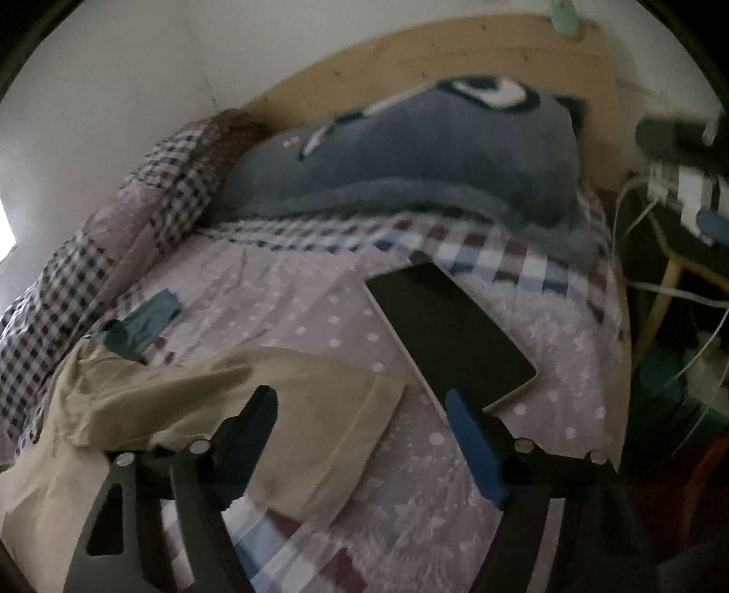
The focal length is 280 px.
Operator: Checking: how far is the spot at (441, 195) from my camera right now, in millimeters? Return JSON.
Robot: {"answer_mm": 298}
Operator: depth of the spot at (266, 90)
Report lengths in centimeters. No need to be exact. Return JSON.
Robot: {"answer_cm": 72}
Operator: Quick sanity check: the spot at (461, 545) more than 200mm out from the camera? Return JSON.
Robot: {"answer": false}
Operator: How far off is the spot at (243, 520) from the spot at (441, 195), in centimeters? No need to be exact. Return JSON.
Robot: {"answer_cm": 36}
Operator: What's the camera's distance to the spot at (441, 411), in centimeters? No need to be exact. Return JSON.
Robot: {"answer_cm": 17}
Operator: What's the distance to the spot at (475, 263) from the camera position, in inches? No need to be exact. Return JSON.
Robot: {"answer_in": 11}
